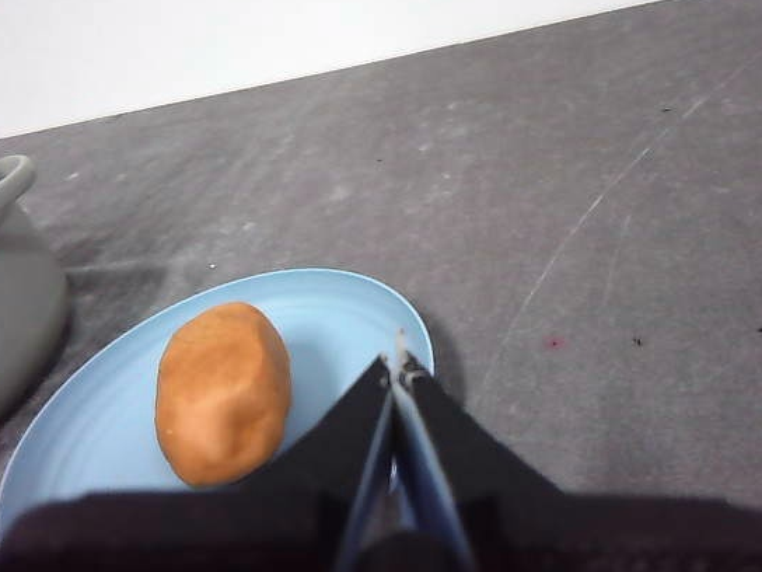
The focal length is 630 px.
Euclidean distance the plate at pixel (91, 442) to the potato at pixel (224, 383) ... 11cm
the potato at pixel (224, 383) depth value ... 25cm
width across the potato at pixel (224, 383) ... 5cm
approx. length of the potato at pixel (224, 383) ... 8cm
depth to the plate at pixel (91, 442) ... 31cm
